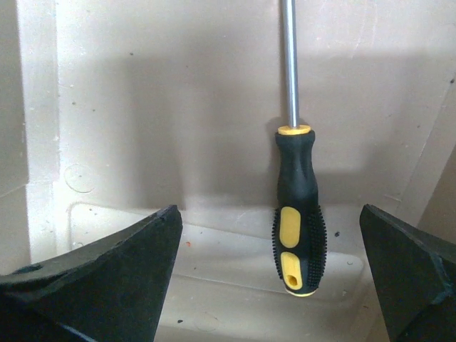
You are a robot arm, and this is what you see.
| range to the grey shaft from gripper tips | 8 centimetres |
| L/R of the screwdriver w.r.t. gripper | Right |
